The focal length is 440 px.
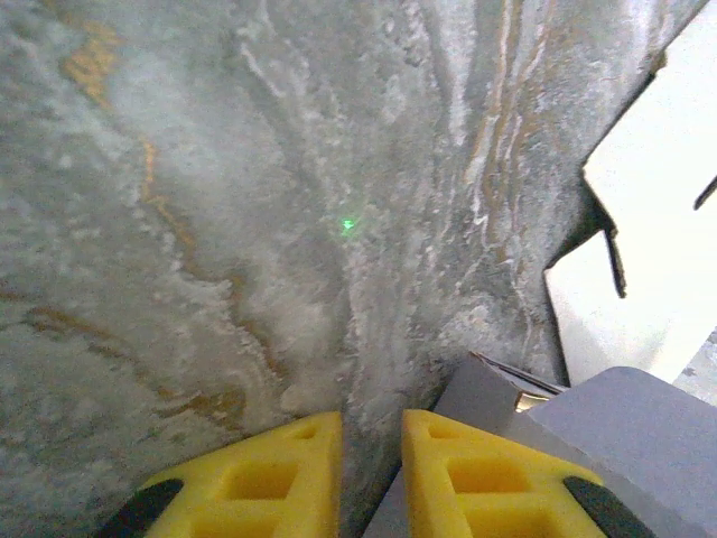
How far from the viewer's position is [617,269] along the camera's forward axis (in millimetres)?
152

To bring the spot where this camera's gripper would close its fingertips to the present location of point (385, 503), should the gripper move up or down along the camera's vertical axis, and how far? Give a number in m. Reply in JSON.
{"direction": "down", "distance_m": 0.028}

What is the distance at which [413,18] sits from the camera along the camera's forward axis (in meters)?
0.07

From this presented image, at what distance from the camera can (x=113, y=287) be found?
0.173 feet

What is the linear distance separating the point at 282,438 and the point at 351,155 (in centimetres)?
5.0

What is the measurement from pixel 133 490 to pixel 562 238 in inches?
5.19

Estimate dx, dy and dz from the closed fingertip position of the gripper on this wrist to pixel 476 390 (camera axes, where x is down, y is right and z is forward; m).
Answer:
(-0.005, 0.027, 0.016)

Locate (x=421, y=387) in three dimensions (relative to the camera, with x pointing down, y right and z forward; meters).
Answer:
(0.031, 0.015, 0.114)

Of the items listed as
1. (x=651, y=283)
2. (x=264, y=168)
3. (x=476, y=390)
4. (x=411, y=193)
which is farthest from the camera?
(x=651, y=283)

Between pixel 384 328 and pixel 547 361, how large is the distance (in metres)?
0.11

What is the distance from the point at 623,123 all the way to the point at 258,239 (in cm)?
12.6

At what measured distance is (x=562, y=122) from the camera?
0.11 metres

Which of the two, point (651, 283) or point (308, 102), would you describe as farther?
point (651, 283)

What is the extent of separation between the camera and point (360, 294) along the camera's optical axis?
8.4 centimetres

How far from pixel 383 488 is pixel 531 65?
11.3 centimetres

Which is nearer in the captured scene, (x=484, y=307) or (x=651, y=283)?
(x=484, y=307)

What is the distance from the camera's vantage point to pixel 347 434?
0.10 metres

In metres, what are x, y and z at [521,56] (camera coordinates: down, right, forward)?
(-0.044, 0.033, 0.090)

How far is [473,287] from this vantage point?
11.3 cm

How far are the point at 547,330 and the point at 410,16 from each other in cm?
13.0

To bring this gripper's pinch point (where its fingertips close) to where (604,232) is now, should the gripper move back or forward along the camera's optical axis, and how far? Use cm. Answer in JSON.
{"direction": "forward", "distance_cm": 5.0}

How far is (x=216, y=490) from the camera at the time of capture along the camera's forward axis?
6.3 centimetres

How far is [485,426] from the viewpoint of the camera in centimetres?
10.0

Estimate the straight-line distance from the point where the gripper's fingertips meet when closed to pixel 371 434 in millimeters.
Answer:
14

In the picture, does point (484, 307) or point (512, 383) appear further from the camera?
point (484, 307)

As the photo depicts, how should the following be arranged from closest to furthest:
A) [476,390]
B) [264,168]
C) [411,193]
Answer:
[264,168], [411,193], [476,390]

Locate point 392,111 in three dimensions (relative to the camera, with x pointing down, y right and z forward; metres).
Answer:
(-0.026, 0.005, 0.072)
